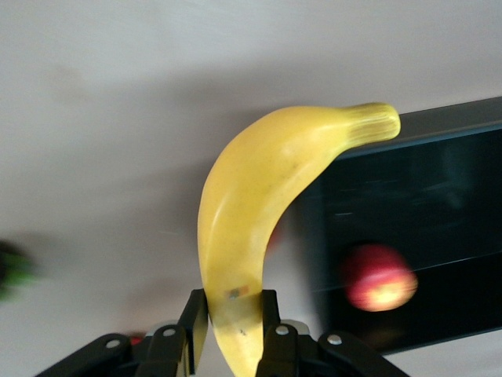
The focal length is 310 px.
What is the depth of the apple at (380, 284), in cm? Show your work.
Actual size ~ 7.9 cm
Edges: (370, 243), (387, 309)
Apparent size = sqrt((387 - 370)**2 + (309 - 243)**2) = 68 px
Depth = focal length * actual size / apparent size = 310 * 7.9 / 68 = 36.0 cm
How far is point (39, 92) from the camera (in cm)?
26.5
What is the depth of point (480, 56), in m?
0.303
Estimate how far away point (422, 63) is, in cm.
29.8
